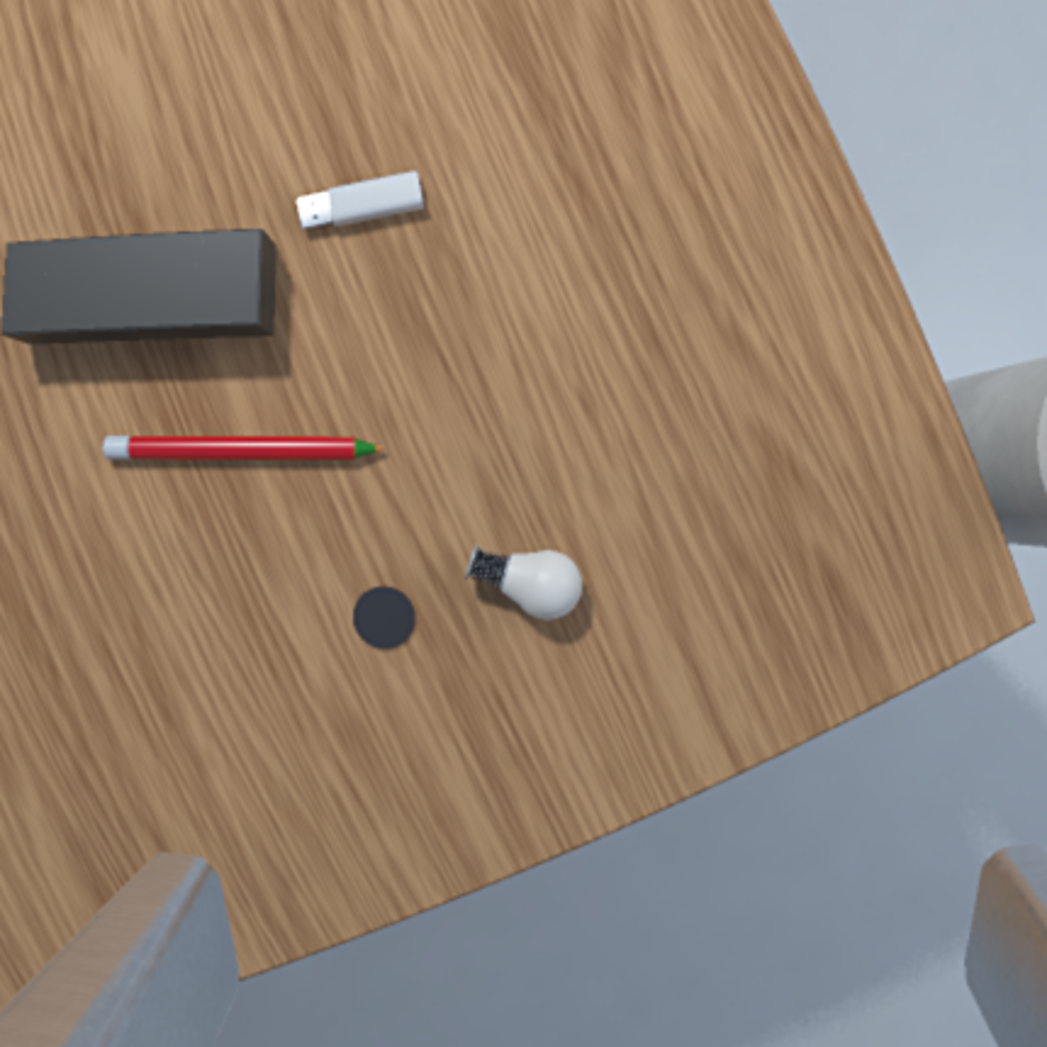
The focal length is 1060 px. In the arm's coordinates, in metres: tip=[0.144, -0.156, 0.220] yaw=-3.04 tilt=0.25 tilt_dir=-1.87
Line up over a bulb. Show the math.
Bulb: pixel (532, 580)
Spot straight below the gripper: (517, 602)
Offset right in the picture: about 0.006 m
Offset up in the picture: about 0.008 m
Picture right, in the arm's axes = (cos(yaw), sin(yaw)) = (cos(-3.04), sin(-3.04)) = (-0.995, -0.101)
Picture up, in the arm's axes = (-sin(yaw), cos(yaw)) = (0.101, -0.995)
Move = offset right * picture right + offset up * picture up = 0.006 * (-0.995, -0.101) + 0.008 * (0.101, -0.995) = (-0.005, -0.009) m
Target = tip + move = (0.144, -0.156) + (-0.005, -0.009) = (0.139, -0.165) m
Distance to move = sqrt((-0.005)^2 + (-0.009)^2) = 0.010 m
Already lined up (within 0.02 m)? 0.010 < 0.02, so yes
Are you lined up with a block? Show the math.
Block: pixel (140, 288)
Spot straight below the gripper: (517, 602)
Offset right in the picture: about -0.138 m
Offset up in the picture: about 0.114 m
Picture right, in the arm's axes = (cos(yaw), sin(yaw)) = (cos(-3.04), sin(-3.04)) = (-0.995, -0.101)
Picture up, in the arm's axes = (-sin(yaw), cos(yaw)) = (0.101, -0.995)
Move = offset right * picture right + offset up * picture up = -0.138 * (-0.995, -0.101) + 0.114 * (0.101, -0.995) = (0.149, -0.099) m
Target = tip + move = (0.144, -0.156) + (0.149, -0.099) = (0.293, -0.255) m
Distance to move = sqrt(0.149^2 + (-0.099)^2) = 0.179 m
Lined up (within 0.02 m)? 0.179 >= 0.02, so no
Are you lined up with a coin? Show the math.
Coin: pixel (383, 617)
Spot straight below the gripper: (517, 602)
Offset right in the picture: about -0.050 m
Offset up in the picture: about -0.006 m
Picture right, in the arm's axes = (cos(yaw), sin(yaw)) = (cos(-3.04), sin(-3.04)) = (-0.995, -0.101)
Picture up, in the arm's axes = (-sin(yaw), cos(yaw)) = (0.101, -0.995)
Move = offset right * picture right + offset up * picture up = -0.050 * (-0.995, -0.101) + (-0.006) * (0.101, -0.995) = (0.049, 0.011) m
Target = tip + move = (0.144, -0.156) + (0.049, 0.011) = (0.193, -0.145) m
Distance to move = sqrt(0.049^2 + 0.011^2) = 0.050 m
Lined up (within 0.02 m)? 0.050 >= 0.02, so no
